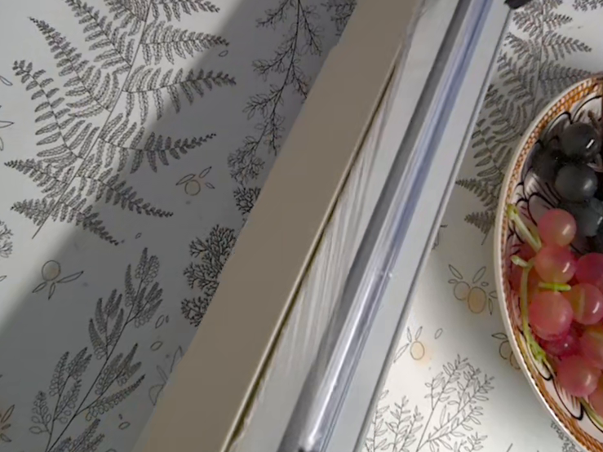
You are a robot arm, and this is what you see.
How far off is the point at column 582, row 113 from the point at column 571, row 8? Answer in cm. about 7.7 cm
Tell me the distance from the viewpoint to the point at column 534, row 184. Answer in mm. about 299 mm
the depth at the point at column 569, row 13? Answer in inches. about 13.2 in
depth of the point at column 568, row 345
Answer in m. about 0.287 m
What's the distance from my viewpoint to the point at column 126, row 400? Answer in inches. about 10.2 in
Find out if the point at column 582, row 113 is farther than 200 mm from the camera yes
